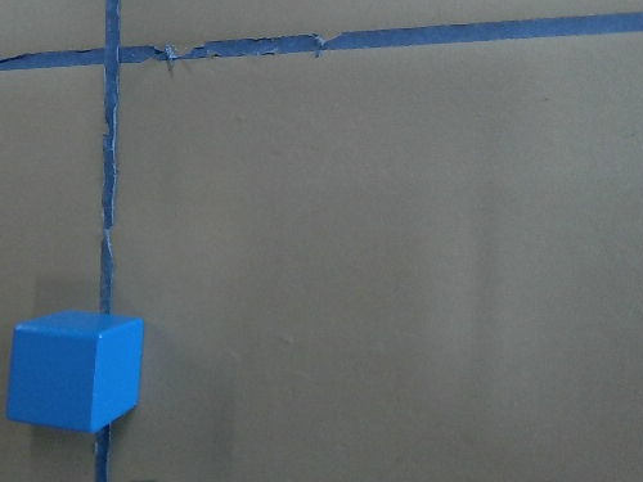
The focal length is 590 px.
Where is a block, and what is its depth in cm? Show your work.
Position in the image: (75, 359)
Edge pixels: (11, 365), (139, 376)
Size in the image = √((139 - 11)² + (376 - 365)²) = 128 px
Physical size ≈ 6.7 cm
Depth = focal length × physical size / size in the image = 590 × 6.7 / 128 = 30.9 cm
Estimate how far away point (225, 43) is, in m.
0.346
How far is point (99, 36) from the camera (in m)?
0.362
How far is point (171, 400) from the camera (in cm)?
33.6
